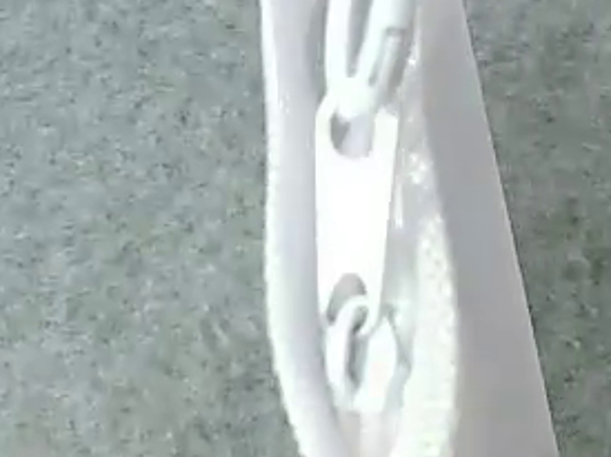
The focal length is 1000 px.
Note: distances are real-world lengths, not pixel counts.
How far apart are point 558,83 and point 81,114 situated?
0.197 metres

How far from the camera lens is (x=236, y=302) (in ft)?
1.229

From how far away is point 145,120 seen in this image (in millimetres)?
427

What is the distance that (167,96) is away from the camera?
43.1 cm

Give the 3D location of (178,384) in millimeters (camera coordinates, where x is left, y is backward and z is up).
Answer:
(45, -363, -56)

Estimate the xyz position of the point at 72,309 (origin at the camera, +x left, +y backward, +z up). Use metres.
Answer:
(0.087, -0.390, -0.031)

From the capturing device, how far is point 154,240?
0.397 metres

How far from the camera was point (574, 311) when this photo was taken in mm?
340

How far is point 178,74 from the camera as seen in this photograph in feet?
1.430

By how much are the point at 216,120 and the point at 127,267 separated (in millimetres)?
71

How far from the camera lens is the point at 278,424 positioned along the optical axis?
0.345 meters

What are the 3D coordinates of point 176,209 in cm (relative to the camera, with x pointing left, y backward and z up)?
(5.0, -40.2, 0.7)

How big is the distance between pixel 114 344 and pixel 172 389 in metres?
0.031

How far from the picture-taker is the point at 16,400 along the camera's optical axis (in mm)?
376

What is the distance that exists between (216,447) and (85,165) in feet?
0.454

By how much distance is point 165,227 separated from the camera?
399 mm
